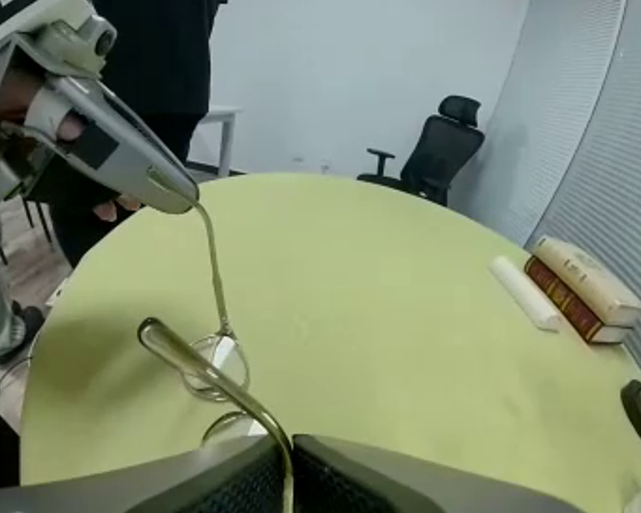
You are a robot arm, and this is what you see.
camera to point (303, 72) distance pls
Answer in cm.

219.6 cm or so.

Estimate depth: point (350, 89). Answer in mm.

The camera is 2204 mm from point (350, 89).

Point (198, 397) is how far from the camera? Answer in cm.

Looks like 18.0 cm.

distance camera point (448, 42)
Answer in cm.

Somewhere near 186.4 cm.

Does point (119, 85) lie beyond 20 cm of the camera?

yes

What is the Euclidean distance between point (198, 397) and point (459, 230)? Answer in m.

0.684 m or so.

